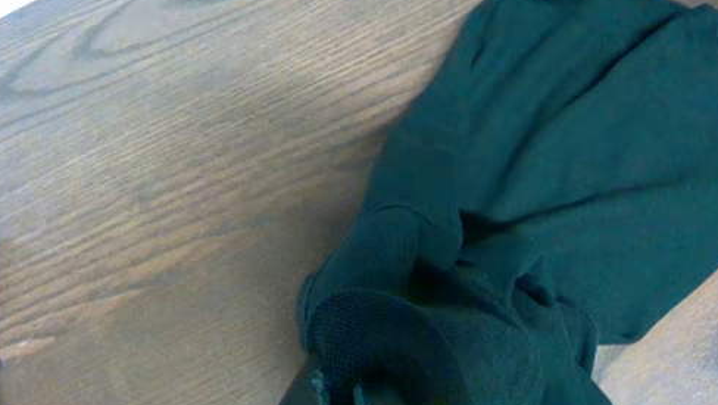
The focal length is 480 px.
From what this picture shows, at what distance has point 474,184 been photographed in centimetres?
33.9

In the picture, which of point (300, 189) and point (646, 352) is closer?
point (646, 352)

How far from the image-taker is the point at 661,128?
1.118 ft

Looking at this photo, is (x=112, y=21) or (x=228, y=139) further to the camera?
(x=112, y=21)

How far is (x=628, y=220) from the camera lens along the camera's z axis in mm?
317

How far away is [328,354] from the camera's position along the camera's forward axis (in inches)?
3.48

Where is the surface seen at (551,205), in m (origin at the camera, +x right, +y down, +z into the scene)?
(0.131, 0.002, 0.330)

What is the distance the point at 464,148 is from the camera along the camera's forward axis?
0.35 m

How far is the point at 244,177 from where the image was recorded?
0.37m

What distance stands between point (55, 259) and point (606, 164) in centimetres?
41.4

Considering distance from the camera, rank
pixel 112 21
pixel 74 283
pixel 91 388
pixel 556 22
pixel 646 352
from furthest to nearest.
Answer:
pixel 112 21 > pixel 556 22 > pixel 74 283 > pixel 91 388 > pixel 646 352

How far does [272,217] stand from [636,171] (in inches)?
10.10

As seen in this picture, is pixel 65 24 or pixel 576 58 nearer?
pixel 576 58

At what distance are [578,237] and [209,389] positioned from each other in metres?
0.26

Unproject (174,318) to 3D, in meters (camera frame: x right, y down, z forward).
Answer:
(-0.131, 0.082, 0.332)

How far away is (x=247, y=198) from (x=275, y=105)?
0.08 meters

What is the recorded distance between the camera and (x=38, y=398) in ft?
1.05

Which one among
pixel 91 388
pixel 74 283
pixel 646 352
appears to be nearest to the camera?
pixel 646 352

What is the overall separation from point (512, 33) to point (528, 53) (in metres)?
0.02

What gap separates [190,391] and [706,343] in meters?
0.32

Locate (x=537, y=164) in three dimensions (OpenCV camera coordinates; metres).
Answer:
(0.125, -0.027, 0.339)

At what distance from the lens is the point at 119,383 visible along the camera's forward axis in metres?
0.32

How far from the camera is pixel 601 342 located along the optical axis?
0.971 ft
